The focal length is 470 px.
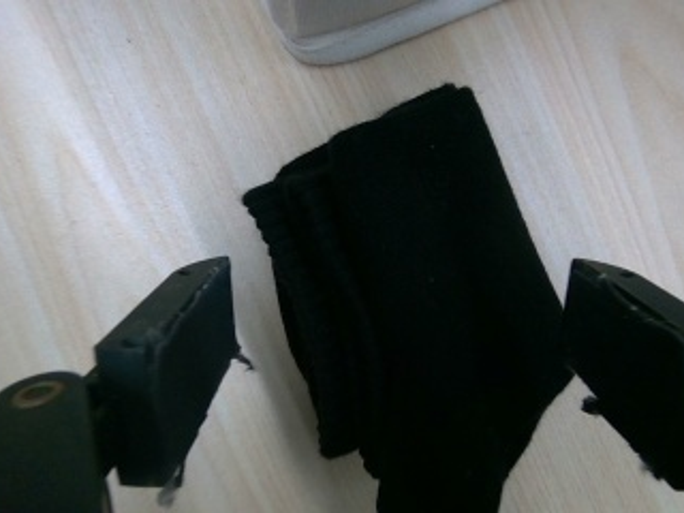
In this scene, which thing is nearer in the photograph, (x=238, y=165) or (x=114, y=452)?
(x=114, y=452)

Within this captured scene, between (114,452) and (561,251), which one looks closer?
(114,452)

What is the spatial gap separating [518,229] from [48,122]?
141 mm

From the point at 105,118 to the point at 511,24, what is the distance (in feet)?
0.430

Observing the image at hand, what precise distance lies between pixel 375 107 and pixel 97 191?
8.8 centimetres

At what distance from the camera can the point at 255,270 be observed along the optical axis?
0.143 meters

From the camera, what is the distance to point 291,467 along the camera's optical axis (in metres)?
0.143

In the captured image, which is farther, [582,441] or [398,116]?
[582,441]

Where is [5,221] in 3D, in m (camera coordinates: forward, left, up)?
(0.139, 0.099, 0.010)

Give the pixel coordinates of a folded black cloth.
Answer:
[407,289]

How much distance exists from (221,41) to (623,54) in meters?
0.131

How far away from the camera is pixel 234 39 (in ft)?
0.470

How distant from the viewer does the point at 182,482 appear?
14.1cm

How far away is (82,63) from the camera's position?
0.461 ft

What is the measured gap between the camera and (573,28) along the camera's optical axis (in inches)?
5.91

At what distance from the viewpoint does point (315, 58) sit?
0.143 metres

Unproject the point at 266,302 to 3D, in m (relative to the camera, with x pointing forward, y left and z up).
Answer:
(0.143, 0.023, -0.014)

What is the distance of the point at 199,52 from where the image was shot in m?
0.143

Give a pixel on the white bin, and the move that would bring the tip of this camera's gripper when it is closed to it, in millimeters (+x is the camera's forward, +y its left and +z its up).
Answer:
[364,28], offset (29, 5, 78)
